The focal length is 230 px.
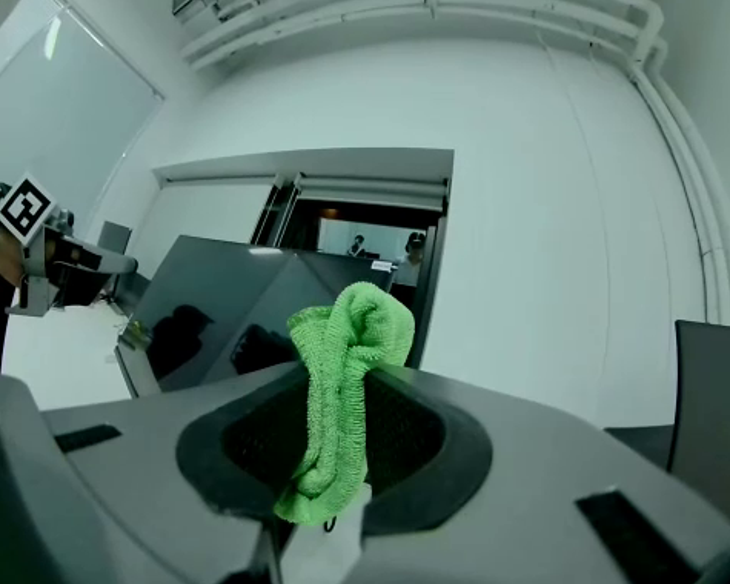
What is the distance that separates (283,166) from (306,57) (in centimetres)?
105.1

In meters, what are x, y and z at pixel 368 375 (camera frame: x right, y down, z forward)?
(0.002, 0.037, 0.103)

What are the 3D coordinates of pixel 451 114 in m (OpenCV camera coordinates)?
(0.360, -0.683, 0.735)

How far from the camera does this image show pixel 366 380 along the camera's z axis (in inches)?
4.08

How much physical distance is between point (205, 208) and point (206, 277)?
1137 millimetres

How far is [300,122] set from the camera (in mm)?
916

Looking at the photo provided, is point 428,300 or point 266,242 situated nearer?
point 428,300

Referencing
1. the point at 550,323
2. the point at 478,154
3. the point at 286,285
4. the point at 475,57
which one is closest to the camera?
the point at 286,285

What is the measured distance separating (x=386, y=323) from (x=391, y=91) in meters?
1.191

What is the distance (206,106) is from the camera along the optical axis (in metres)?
1.294

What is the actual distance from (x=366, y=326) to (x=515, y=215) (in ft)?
2.359

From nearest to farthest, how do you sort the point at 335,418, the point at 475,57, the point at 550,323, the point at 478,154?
the point at 335,418
the point at 550,323
the point at 478,154
the point at 475,57

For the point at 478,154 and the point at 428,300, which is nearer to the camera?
the point at 478,154

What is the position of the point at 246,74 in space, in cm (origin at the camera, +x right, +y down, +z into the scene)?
(-98.4, -181.1, 128.7)

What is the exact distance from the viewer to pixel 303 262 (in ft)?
0.975

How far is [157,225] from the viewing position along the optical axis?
4.155ft

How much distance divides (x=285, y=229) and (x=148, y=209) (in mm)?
1409

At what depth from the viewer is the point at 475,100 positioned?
0.727 metres

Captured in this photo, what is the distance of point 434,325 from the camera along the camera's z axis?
60.8 cm

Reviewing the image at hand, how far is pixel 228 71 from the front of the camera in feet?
4.708

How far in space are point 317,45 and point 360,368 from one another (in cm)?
219.3

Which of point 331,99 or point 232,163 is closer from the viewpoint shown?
point 331,99

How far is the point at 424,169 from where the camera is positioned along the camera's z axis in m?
0.831
